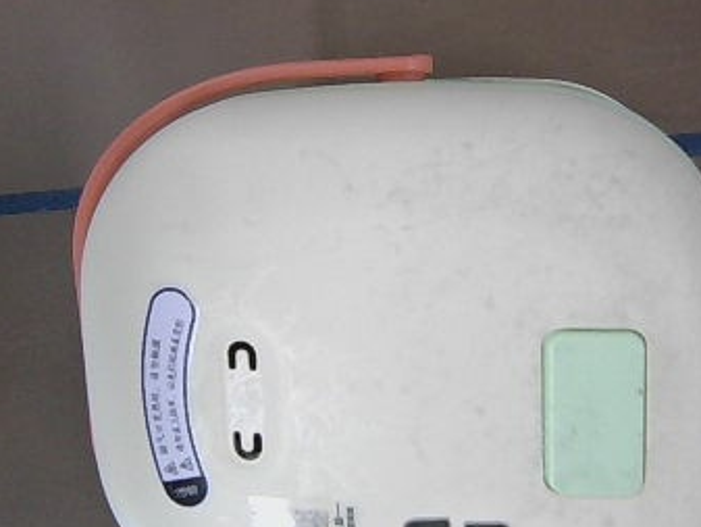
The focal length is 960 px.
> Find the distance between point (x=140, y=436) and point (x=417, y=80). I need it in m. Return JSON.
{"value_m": 0.131}
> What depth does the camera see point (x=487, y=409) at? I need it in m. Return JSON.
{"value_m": 0.250}
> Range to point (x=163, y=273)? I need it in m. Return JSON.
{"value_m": 0.265}
